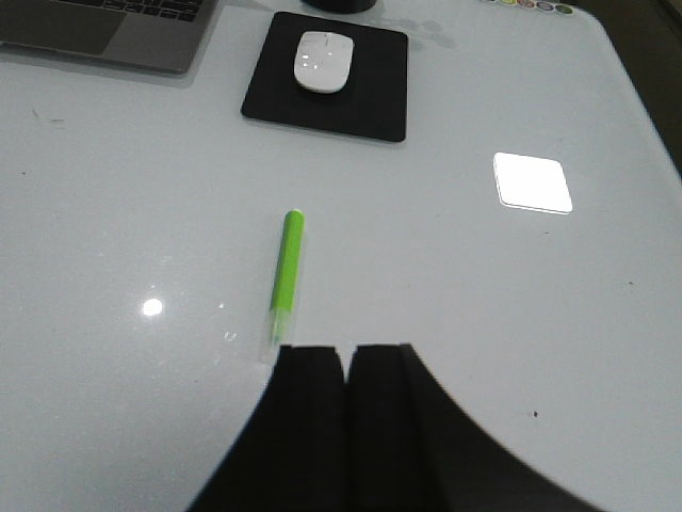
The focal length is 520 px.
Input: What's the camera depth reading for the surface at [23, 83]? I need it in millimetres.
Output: 496 millimeters.
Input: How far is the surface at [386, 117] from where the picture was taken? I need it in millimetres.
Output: 535 millimeters.
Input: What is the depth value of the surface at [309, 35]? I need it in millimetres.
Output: 574 millimeters.
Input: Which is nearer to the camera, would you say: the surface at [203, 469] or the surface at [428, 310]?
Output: The surface at [203, 469].
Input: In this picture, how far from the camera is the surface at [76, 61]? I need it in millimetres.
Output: 525 millimeters.
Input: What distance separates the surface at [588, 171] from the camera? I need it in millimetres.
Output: 527 millimeters.
